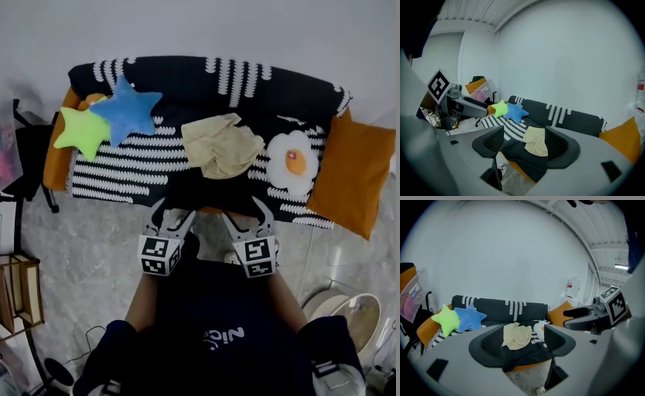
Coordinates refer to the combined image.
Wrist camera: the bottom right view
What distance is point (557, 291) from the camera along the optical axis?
102.8cm

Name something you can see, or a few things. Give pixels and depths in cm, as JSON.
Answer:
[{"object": "shorts", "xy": [517, 335], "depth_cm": 52.5}]

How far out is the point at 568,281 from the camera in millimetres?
1036

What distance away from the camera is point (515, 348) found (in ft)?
1.294

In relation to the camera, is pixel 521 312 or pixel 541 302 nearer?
pixel 521 312

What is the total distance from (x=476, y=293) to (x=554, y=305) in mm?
1361

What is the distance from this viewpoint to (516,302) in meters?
0.812

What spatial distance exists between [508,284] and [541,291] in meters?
0.530

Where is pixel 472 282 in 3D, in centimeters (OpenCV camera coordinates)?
(-66.0, -19.5, 59.6)

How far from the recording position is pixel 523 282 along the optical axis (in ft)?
2.628

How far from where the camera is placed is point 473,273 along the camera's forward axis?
567 mm

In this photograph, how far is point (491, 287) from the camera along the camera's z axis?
691 mm

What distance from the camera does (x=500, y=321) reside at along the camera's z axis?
2.327 ft

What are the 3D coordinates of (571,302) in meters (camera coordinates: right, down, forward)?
(0.915, 0.086, 0.895)

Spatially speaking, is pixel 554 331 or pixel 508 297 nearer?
pixel 554 331

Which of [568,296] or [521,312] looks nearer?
[521,312]

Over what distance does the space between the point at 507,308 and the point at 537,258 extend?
851 mm

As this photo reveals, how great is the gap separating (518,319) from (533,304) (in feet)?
1.069
